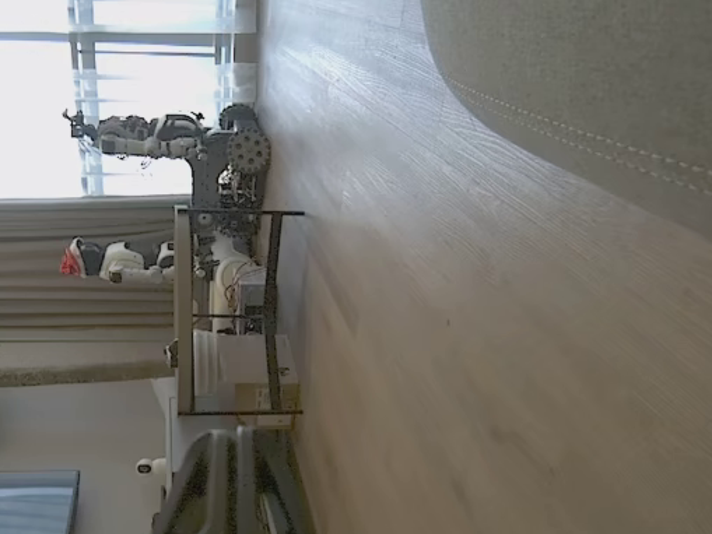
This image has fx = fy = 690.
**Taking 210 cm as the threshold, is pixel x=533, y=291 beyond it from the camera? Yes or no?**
no

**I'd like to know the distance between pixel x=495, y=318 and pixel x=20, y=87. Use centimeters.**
approx. 335 cm

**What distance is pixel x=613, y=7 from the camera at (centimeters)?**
approx. 31 cm

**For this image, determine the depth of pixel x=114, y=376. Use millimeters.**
approx. 2926 mm

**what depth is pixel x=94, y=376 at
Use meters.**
approx. 2.92 m

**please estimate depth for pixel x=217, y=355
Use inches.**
approx. 97 in

